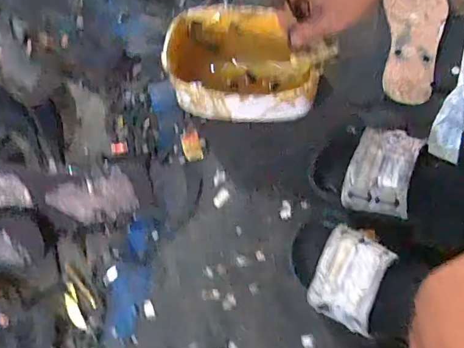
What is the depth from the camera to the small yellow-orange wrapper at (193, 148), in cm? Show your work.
Edges: (193, 130), (192, 162)
Actual size parallel to the image plane ≈ 4.4 cm
Size in the image = √((193 − 192)² + (162 − 130)²) = 32 px
Focal length ≈ 430 px
Depth = focal length × actual size ÷ size in the image = 430 × 4.4 ÷ 32 = 59.1 cm
